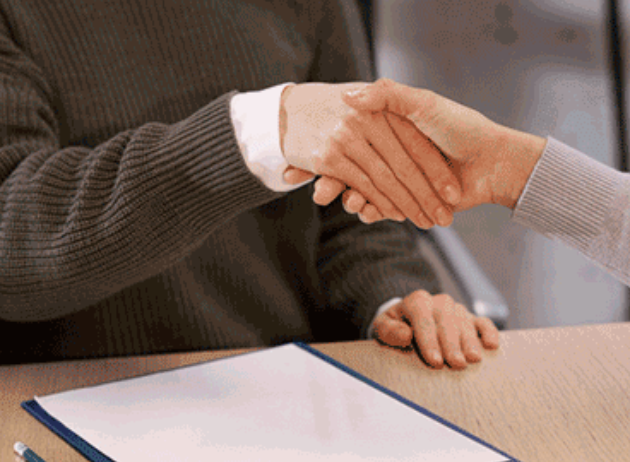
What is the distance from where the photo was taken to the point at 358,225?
52.7 inches

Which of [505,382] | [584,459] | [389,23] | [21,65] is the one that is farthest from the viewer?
[389,23]

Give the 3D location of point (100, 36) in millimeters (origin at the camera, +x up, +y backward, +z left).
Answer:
(212, -1208, 234)

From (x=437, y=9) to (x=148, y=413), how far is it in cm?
162

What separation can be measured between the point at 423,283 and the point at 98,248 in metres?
0.45

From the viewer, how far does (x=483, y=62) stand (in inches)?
91.7

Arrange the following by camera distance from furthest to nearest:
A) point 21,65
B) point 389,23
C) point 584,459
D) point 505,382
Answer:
point 389,23, point 21,65, point 505,382, point 584,459

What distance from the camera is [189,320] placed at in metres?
1.21

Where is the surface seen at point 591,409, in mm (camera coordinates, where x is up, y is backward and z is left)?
(-139, -845, -215)

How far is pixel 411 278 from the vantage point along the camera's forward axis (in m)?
1.27

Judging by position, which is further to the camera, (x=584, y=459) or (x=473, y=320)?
(x=473, y=320)

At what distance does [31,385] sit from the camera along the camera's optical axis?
90 cm

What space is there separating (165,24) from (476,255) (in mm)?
1342

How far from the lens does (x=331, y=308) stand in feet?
4.36

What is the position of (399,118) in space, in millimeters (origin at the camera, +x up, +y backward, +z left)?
(101, -987, -77)

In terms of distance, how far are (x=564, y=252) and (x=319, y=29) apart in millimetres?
1245

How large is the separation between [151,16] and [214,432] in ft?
1.99

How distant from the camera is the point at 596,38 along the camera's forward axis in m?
2.33

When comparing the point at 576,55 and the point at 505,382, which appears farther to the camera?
the point at 576,55

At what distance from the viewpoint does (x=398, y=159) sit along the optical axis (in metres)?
0.99

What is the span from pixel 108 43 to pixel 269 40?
19cm

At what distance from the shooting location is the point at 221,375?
0.91 m

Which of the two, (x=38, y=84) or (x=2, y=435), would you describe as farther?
(x=38, y=84)
